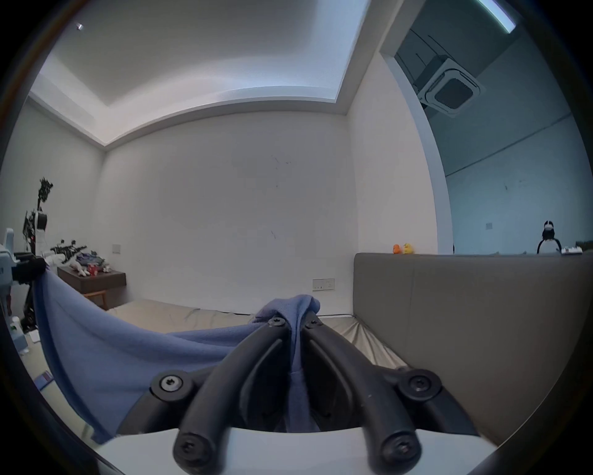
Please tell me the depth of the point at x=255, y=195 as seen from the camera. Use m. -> Estimated at 1.36 metres.
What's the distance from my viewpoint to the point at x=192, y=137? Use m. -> 1.36 metres or so.
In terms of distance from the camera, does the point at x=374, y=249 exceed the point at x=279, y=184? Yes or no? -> no
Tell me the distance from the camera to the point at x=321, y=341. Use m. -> Estimated at 0.07 metres.
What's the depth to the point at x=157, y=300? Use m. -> Roughly 1.24 metres.
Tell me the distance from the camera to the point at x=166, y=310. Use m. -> I'd say 1.09 metres.
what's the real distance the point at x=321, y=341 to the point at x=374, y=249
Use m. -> It comes to 1.13 metres.
